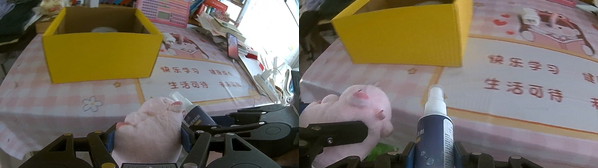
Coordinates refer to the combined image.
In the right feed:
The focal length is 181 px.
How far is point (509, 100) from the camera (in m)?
0.252
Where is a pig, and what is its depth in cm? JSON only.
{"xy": [354, 111], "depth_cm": 14.0}
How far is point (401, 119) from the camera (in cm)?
28.6
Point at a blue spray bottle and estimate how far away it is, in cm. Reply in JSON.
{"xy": [436, 150], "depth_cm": 12.4}
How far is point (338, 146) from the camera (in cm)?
12.8
